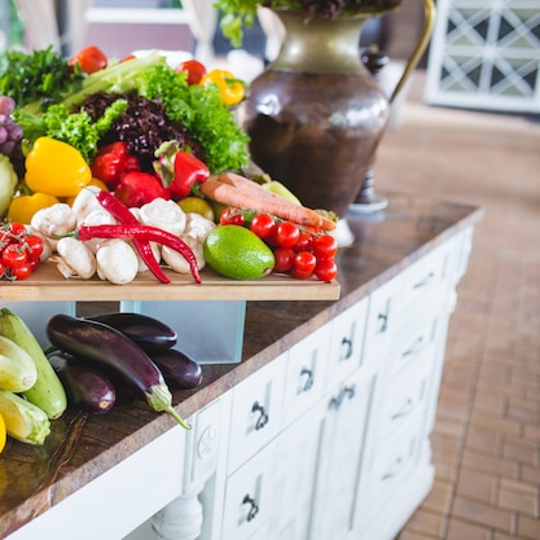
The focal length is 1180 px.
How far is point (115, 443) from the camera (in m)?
1.346
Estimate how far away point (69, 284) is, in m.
1.441
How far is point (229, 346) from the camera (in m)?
1.541
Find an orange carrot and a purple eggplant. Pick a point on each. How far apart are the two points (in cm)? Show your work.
Orange carrot: at (260, 200), depth: about 165.7 cm
Purple eggplant: at (113, 358), depth: about 140.4 cm
Difference in the image plane: about 28.7 cm
Depth difference = 165.7 - 140.4 = 25.3 cm
Distance = sqrt(difference in the image plane^2 + depth difference^2) = sqrt(28.7^2 + 25.3^2) = 38.3 cm
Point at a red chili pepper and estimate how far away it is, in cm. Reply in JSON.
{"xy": [143, 236], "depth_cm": 146.7}
